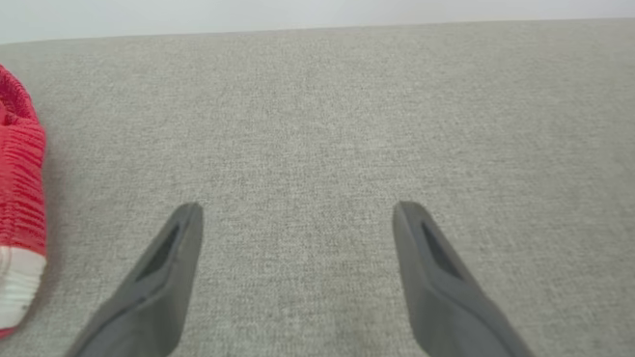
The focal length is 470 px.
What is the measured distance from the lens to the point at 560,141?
0.714ft

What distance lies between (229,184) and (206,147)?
0.099 ft

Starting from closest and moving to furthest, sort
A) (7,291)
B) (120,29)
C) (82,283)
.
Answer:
(7,291)
(82,283)
(120,29)

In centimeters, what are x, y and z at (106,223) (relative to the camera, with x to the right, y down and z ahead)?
(-8.1, 1.7, 17.6)

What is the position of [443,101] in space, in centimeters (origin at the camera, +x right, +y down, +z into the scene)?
(6.4, -3.9, 24.5)

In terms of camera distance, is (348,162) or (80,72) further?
(80,72)

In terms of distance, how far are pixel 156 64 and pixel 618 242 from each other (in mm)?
260

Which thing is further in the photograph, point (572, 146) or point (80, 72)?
point (80, 72)

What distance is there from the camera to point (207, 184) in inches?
7.61

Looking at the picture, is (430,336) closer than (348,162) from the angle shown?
Yes

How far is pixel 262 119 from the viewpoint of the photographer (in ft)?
0.762

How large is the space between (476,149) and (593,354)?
3.88 inches

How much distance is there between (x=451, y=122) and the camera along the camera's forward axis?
229mm

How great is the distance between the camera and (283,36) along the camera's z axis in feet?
1.082

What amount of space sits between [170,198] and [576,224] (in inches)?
6.12

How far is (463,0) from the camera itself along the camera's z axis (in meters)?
0.522

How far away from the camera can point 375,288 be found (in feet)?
0.507

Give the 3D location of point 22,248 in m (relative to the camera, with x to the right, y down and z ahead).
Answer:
(-0.089, 0.021, 0.135)

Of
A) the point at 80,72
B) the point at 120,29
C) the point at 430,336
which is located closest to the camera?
the point at 430,336

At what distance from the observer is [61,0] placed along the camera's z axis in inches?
18.63

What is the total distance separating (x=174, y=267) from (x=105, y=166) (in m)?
0.139

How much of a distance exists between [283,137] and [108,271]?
0.320 ft

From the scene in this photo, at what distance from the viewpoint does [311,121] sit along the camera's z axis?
9.06 inches
